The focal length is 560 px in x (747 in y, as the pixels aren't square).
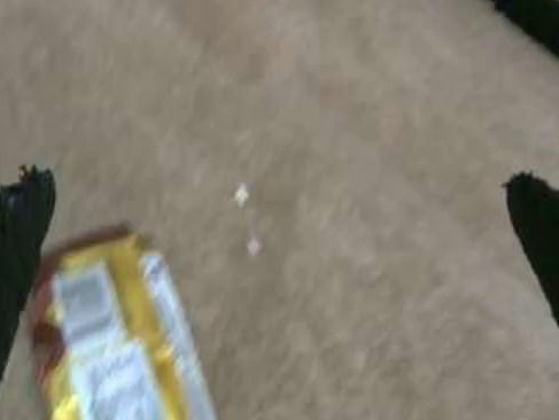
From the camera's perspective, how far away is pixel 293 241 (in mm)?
356

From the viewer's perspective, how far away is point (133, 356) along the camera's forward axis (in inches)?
10.37

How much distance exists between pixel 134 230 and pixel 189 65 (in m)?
0.14

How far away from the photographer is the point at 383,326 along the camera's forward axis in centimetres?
34.7

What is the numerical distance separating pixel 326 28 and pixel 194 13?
133mm

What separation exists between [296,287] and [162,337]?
0.09 m

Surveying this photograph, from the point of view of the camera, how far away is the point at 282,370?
0.991ft

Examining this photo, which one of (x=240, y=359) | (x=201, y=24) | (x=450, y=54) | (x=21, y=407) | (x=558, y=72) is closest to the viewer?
(x=21, y=407)

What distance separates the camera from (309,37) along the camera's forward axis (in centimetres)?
50.0

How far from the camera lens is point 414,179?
0.44 m

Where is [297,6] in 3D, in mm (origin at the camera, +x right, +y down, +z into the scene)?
(16, -144, 523)

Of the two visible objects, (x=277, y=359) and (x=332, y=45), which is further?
(x=332, y=45)

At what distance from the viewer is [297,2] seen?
0.53 meters

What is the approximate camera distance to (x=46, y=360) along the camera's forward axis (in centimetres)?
24.9

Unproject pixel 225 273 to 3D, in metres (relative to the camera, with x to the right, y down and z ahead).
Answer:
(-0.032, 0.028, 0.322)

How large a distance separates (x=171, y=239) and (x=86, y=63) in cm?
12.4

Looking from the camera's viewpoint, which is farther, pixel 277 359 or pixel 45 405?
pixel 277 359

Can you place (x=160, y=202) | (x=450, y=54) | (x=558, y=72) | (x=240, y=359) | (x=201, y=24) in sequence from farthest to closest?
(x=558, y=72), (x=450, y=54), (x=201, y=24), (x=160, y=202), (x=240, y=359)

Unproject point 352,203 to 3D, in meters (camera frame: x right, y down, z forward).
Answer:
(0.051, -0.004, 0.398)

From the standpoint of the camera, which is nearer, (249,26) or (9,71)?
(9,71)

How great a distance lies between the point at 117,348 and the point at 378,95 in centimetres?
30.7

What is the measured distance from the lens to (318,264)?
1.162 feet

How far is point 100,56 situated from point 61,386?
0.20 meters
